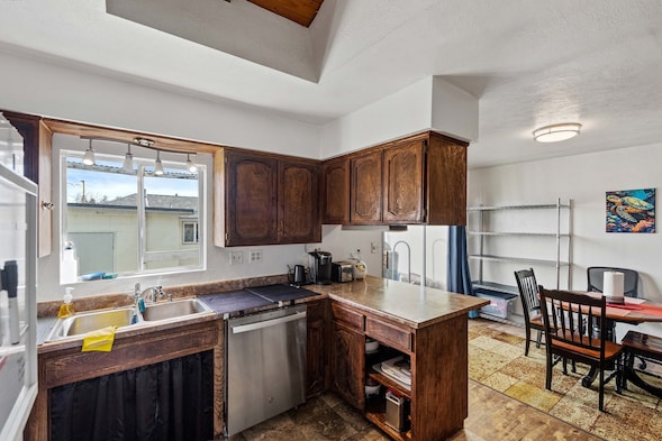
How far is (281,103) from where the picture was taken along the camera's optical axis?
239cm

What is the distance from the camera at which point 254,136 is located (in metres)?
2.56

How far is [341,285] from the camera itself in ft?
9.23

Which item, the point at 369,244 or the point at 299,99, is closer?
the point at 299,99

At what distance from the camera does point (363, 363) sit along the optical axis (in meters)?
2.20

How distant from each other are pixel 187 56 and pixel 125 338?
1.66 m

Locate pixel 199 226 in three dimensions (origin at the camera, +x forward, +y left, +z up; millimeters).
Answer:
(2656, 1168, -51)

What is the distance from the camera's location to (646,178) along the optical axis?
134 inches

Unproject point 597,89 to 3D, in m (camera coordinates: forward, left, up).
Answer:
(2.08, -1.86, 0.92)

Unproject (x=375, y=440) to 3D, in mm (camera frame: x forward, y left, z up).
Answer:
(2036, -312, -1527)

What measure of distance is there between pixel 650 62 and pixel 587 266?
9.76 feet

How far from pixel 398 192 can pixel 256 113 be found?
4.52ft

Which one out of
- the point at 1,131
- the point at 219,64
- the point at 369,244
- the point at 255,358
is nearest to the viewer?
the point at 1,131

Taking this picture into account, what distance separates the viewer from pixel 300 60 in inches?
75.6

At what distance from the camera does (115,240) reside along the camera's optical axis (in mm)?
2392

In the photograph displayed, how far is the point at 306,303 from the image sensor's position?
2.39 meters

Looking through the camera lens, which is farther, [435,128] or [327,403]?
[327,403]

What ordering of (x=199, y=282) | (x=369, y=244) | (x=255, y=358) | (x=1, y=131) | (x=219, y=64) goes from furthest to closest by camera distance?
1. (x=369, y=244)
2. (x=199, y=282)
3. (x=255, y=358)
4. (x=219, y=64)
5. (x=1, y=131)

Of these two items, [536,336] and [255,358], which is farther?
[536,336]

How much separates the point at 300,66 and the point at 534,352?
3.81 m

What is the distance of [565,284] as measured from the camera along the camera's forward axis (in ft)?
13.1

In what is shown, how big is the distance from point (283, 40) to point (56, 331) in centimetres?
220

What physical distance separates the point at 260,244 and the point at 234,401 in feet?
3.87
